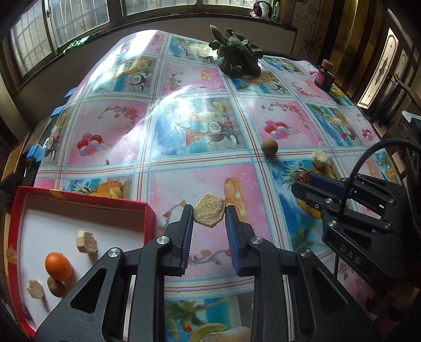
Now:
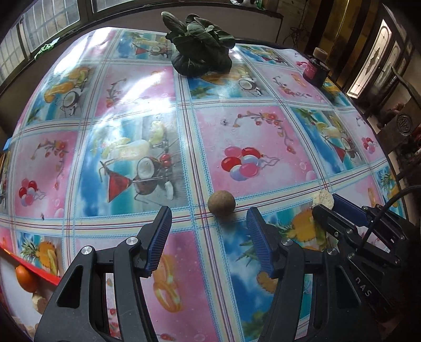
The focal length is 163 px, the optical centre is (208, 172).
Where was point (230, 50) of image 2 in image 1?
[258, 60]
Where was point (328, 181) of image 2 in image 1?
[334, 149]
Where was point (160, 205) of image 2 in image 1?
[228, 147]
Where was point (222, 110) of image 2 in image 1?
[259, 100]
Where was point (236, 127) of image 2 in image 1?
[270, 111]
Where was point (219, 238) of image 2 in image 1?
[268, 169]
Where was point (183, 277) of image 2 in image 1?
[247, 194]
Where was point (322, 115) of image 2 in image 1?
[329, 110]
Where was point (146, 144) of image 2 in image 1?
[212, 114]
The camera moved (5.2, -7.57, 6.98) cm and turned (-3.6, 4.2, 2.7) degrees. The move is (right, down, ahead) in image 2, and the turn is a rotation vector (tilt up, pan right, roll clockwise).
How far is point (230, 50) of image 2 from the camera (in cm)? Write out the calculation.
Same point in image 1: (258, 60)
Lens distortion: too large to triangulate
Estimated depth ~ 31.7 cm
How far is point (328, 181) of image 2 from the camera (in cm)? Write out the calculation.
Same point in image 1: (334, 149)
Lens distortion: too large to triangulate
Estimated depth ~ 16.4 cm
